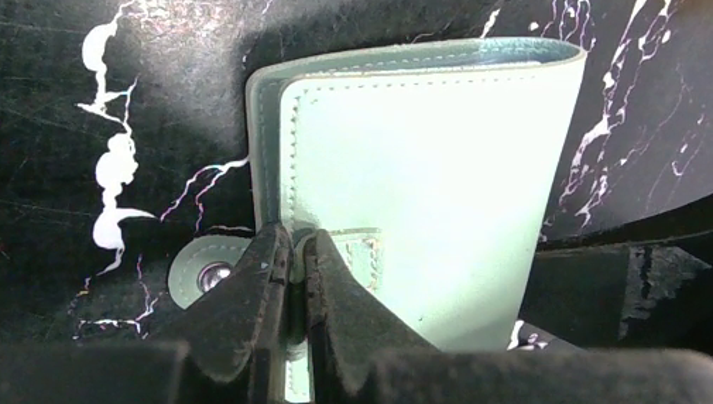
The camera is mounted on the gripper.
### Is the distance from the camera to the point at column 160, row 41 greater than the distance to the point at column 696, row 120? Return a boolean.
false

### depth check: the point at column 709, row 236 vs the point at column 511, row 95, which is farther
the point at column 709, row 236

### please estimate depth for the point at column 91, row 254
13.3 centimetres

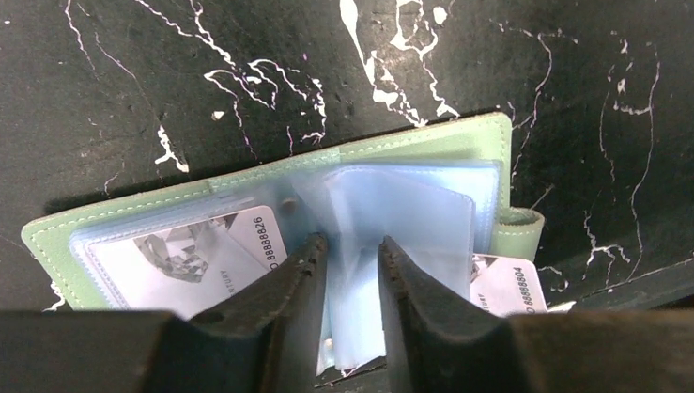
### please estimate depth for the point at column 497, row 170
13.5 centimetres

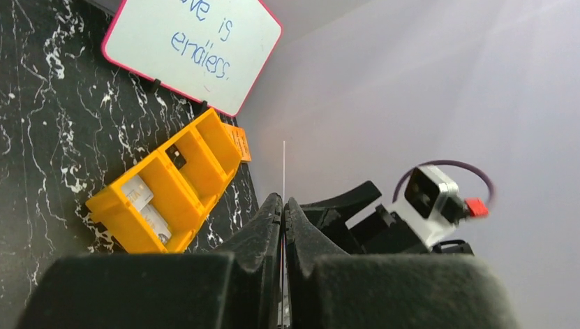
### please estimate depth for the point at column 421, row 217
29.6 centimetres

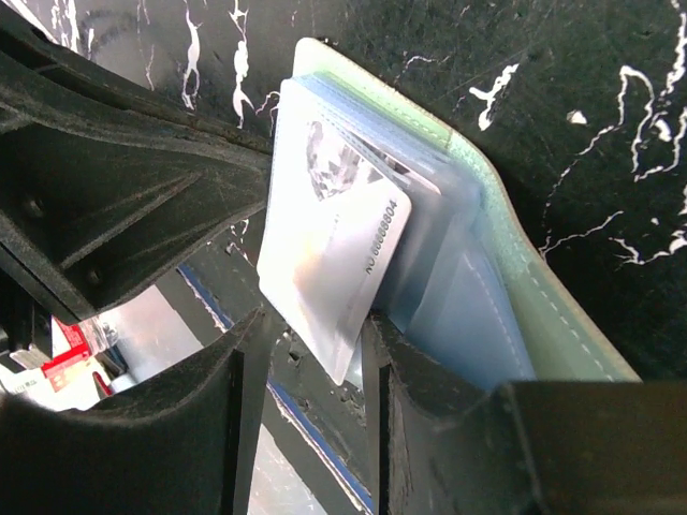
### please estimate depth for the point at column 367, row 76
12.7 centimetres

